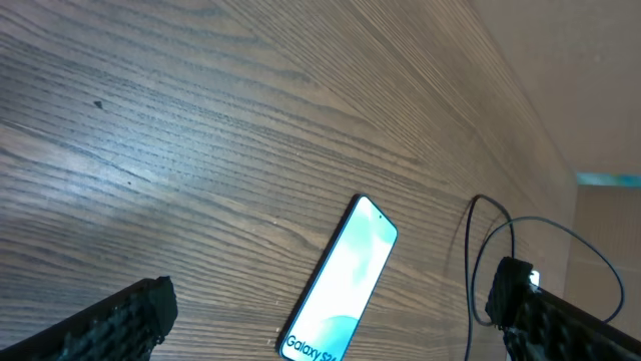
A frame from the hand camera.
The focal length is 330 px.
- Is the phone at [318, 330] positioned less than 0.4m from the arm's fingertips? Reply YES or NO.
- YES
